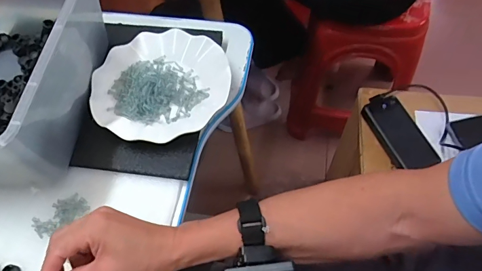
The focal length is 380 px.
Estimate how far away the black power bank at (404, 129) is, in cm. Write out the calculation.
Edge pixels: (372, 97), (423, 168)
Real span: about 15.9 cm
Apparent span = sqrt((423 - 372)^2 + (168 - 97)^2) = 87 px
Distance from the camera = focal length * real span / apparent span = 380 * 15.9 / 87 = 69.4 cm
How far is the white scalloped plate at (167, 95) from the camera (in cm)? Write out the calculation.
Edge pixels: (90, 86), (230, 86)
Real span: about 19.0 cm
Apparent span = 230 - 90 = 140 px
Distance from the camera = focal length * real span / apparent span = 380 * 19.0 / 140 = 51.6 cm
